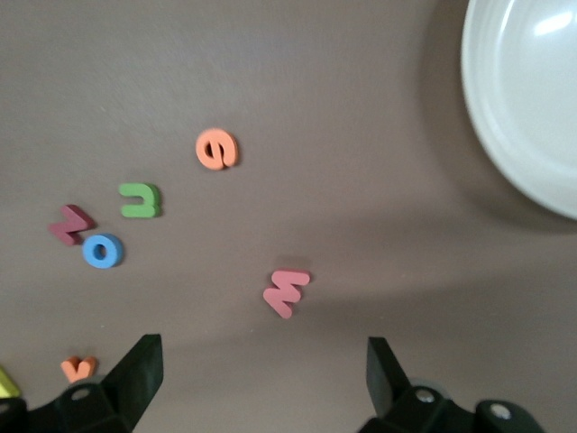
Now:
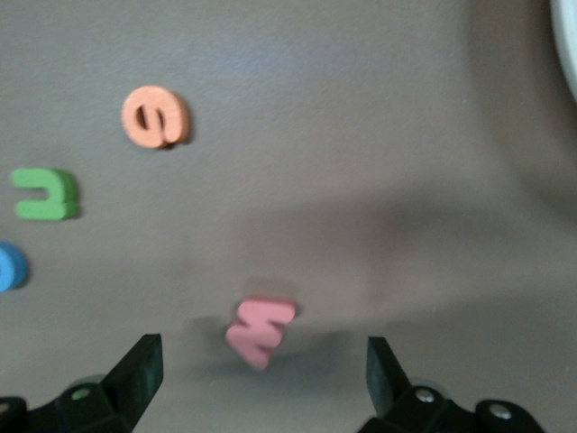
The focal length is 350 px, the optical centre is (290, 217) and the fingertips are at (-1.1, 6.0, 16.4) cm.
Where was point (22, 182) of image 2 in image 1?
[126, 192]
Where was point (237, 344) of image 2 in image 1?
[270, 300]
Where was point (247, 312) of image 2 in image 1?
[277, 279]
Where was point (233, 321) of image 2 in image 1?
[267, 285]
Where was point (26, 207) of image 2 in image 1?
[128, 209]
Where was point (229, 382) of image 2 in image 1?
[264, 328]
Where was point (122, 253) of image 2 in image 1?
[190, 240]
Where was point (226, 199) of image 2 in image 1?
[263, 204]
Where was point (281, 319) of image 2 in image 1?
[300, 283]
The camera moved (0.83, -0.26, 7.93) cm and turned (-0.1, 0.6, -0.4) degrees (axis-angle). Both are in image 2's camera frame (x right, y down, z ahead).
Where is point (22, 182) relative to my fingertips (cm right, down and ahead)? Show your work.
Match in image 1: (126, 192)
Lens distortion: small
With the camera's turn undone = (126, 192) rotated by (0.1, -0.6, 0.4) degrees = (122, 190)
Shift in x = 122 - 22 = 100 px
Pixels from centre = 122 - 290 = -168 px
Depth = (focal length * move right - pixels from centre * move ahead) / shift = (350 * 0.83 - (-168) * 7.93) / 100 = (290.5 - (-1332.24)) / 100 = 1622.74 / 100 = 16.2 cm
Right of the camera: about -12.6 cm
Down from the camera: about -1.7 cm
From the fingertips = (right, down, depth) - fingertips = (-12.6, -1.7, 16.2) - (-1.1, 6.0, 16.4) = (-11.5, -7.7, -0.2) cm
If I closed now, would that point be between the fingertips? no
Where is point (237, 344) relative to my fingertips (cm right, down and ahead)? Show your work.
Match in image 1: (270, 300)
Lens distortion: small
With the camera's turn undone = (270, 300) rotated by (0.1, -0.6, 0.4) degrees = (266, 299)
Shift in y = 299 - 344 = -45 px
Pixels from centre = 299 - 217 = 82 px
Depth = (focal length * move down - pixels from centre * move ahead) / shift = (350 * (-0.26) - 82 * 7.93) / (-45) = (-91 - 650.26) / (-45) = -741.26 / (-45) = 16.5 cm
Right of the camera = (x - centre x) * depth / focal length = (237 - 290) * 16.5 / 350 = -2.5 cm
Down from the camera = (y - centre y) * depth / focal length = (344 - 217) * 16.5 / 350 = 6.0 cm
From the fingertips = (right, down, depth) - fingertips = (-2.5, 6.0, 16.5) - (-1.1, 6.0, 16.4) = (-1.4, 0.0, 0.1) cm
If I closed now, would that point be between the fingertips? yes
